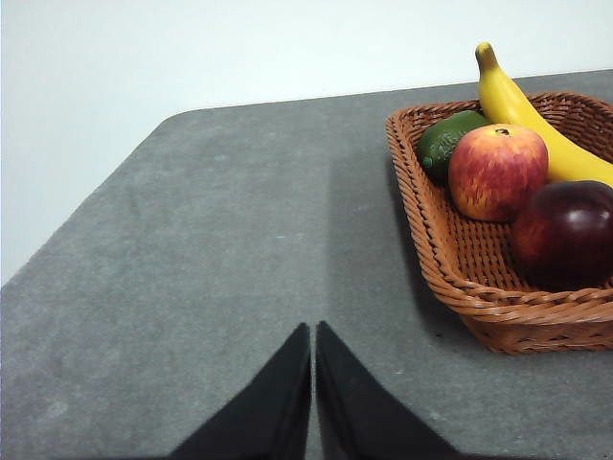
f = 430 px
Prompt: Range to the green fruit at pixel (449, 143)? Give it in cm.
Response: roughly 36.8 cm

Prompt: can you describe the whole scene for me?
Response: a brown wicker basket holding some fruit sits on the right side of a grey surface, partly cut off by the edge of the photo. the rest of the surface is empty, with a plain pale background behind it. the dark tips of a gripper poke in at the bottom.

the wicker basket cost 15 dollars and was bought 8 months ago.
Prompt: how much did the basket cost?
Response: 15 dollars

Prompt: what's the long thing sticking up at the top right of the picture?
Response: it's a yellow banana.

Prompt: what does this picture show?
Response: it shows a woven basket with a banana, a red and yellow apple, a dark maroon fruit and something green in it, on a grey surface with a gripper at the bottom.

